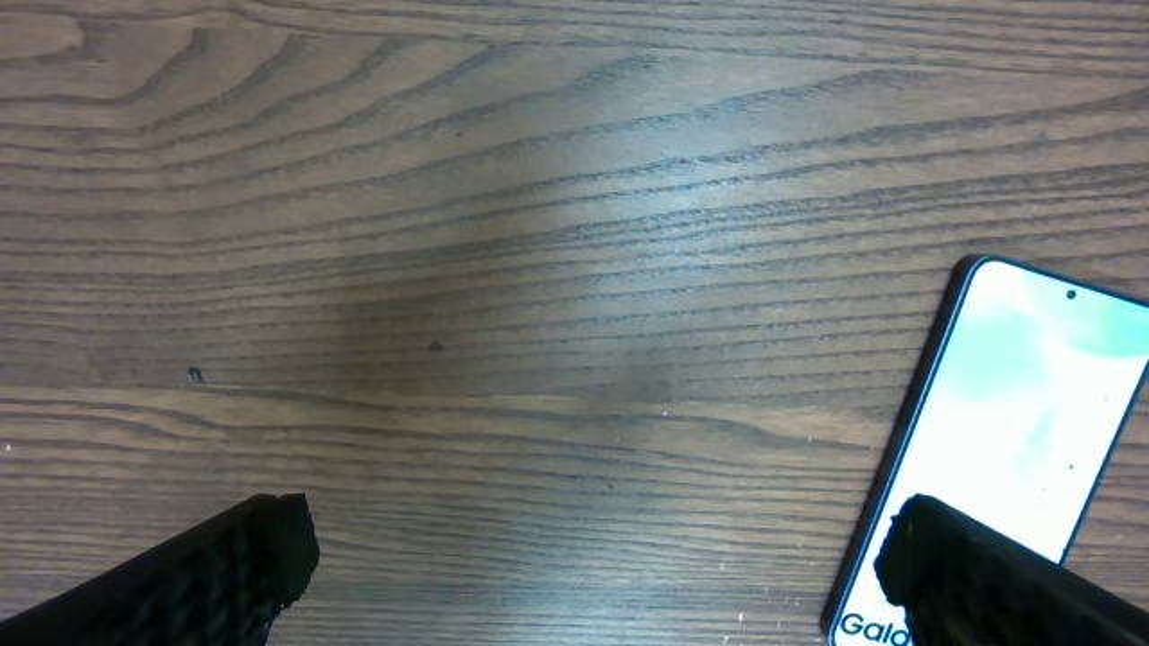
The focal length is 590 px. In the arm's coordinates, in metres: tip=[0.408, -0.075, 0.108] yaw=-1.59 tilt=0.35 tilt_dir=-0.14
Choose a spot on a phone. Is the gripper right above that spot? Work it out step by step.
Phone: at (1031, 374)
Going straight down, the gripper lands at: (559, 383)
Offset right in the image: about 0.167 m
Offset up in the image: about 0.004 m
Image right, in the arm's axes = (cos(yaw), sin(yaw)) = (cos(-1.59), sin(-1.59)) = (-0.019, -1.000)
Image up, in the arm's axes = (-sin(yaw), cos(yaw)) = (1.000, -0.019)
Move = offset right * image right + offset up * image up = 0.167 * (-0.019, -1.000) + 0.004 * (1.000, -0.019) = (0.001, -0.167) m
Target = tip + move = (0.408, -0.075) + (0.001, -0.167) = (0.409, -0.242) m
Distance to move = sqrt(0.001^2 + (-0.167)^2) = 0.167 m
Lined up (within 0.02 m)? 0.167 >= 0.02, so no
